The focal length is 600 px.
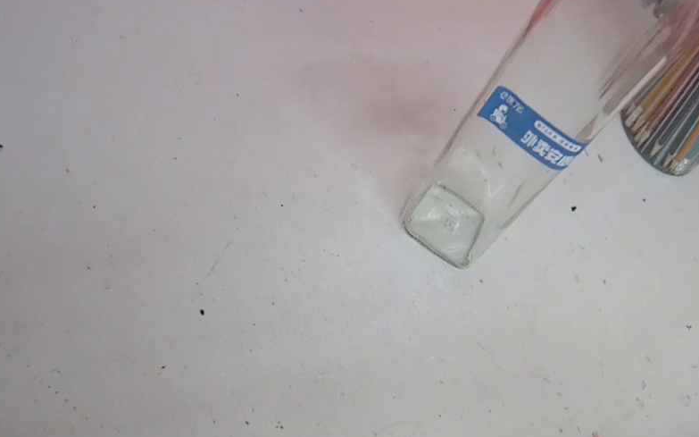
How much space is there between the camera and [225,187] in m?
0.359

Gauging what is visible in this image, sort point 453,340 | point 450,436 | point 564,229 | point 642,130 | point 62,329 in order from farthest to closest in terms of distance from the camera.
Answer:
point 642,130, point 564,229, point 453,340, point 450,436, point 62,329

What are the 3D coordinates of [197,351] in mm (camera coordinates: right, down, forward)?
(-75, 64, 303)

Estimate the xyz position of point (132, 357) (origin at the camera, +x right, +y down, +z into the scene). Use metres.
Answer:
(-0.103, 0.064, 0.292)

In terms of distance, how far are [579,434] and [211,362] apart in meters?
0.226

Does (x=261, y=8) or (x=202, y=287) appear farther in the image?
(x=261, y=8)

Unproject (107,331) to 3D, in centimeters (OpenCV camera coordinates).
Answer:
(-11.4, 5.3, 29.4)

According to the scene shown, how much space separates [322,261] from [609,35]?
0.184m

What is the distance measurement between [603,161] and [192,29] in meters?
0.323

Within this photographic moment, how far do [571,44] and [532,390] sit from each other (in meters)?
0.191

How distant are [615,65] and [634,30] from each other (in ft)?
0.047

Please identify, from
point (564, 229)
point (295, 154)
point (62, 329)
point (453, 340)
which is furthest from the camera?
point (564, 229)

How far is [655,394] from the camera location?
0.386m

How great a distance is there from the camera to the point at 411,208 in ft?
1.250

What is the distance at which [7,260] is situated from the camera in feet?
0.978

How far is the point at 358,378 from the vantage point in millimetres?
322

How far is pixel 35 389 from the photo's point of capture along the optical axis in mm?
271

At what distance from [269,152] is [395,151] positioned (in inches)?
3.44

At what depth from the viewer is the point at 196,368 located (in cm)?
29.8

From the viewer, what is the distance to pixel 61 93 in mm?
355

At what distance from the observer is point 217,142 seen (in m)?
0.372

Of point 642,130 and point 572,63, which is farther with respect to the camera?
point 642,130

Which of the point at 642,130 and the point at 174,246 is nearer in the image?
the point at 174,246
